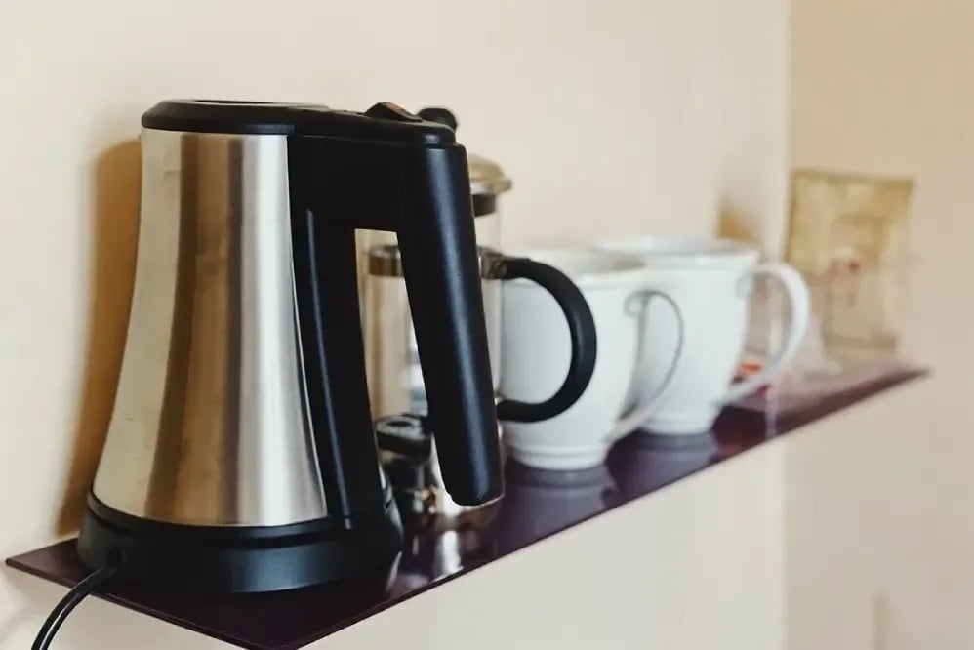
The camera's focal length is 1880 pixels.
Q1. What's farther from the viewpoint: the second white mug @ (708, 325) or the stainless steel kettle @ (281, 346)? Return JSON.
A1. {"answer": "second white mug"}

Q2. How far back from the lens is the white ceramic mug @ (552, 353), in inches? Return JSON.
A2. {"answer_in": 37.9}

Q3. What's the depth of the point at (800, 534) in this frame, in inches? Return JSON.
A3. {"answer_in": 56.4}

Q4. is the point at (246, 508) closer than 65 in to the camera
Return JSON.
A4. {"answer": true}

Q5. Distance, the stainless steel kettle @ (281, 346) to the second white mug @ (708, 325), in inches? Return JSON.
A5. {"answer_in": 13.2}

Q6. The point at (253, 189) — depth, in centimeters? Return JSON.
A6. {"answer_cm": 78.0}

